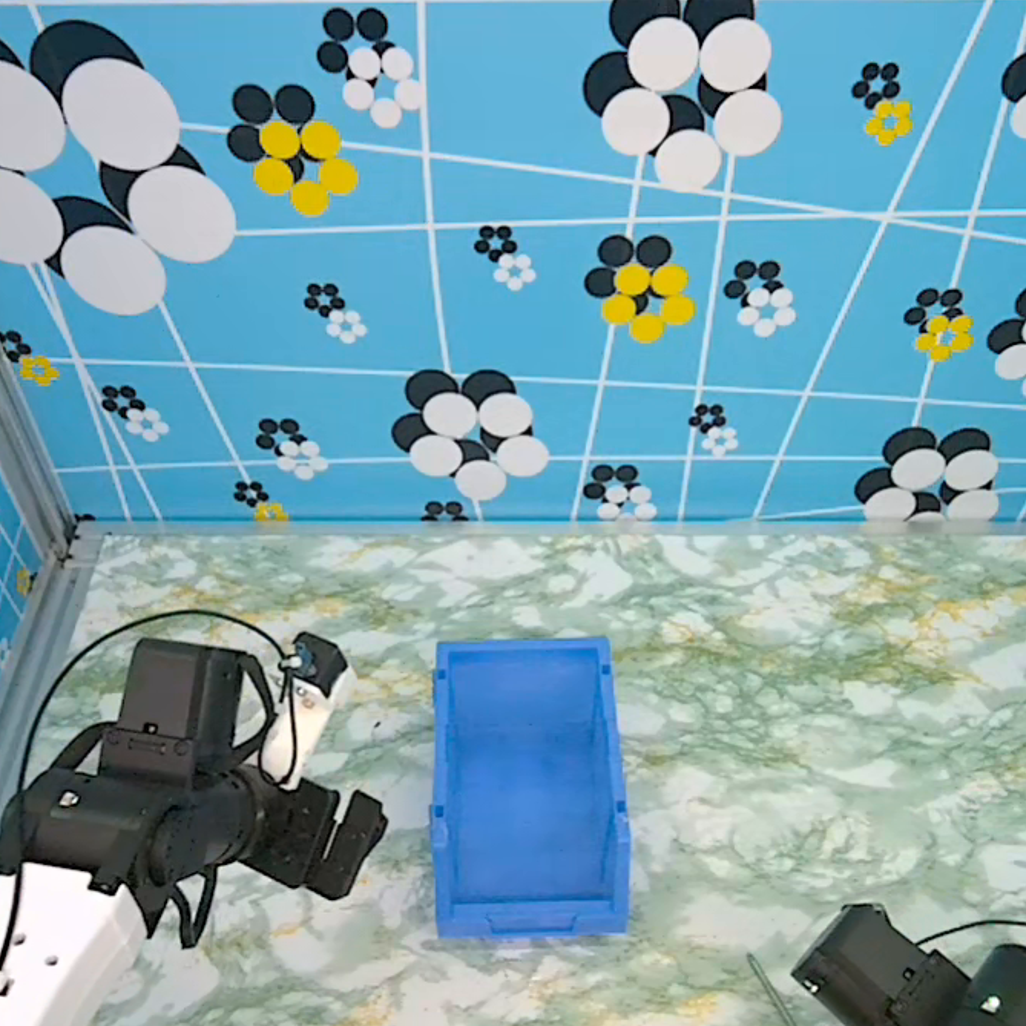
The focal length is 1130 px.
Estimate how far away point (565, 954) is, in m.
0.924
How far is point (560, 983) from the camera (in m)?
0.908
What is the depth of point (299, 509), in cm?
125.4
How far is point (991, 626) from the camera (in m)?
1.142
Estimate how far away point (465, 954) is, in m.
0.925
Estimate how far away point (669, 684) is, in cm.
109.6
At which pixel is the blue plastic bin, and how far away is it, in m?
(526, 778), 1.027 m
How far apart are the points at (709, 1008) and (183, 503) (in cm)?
77.0
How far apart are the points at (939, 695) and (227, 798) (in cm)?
72.5
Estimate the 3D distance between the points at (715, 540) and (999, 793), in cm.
38.8
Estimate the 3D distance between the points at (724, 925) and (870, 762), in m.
0.218
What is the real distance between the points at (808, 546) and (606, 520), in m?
0.222
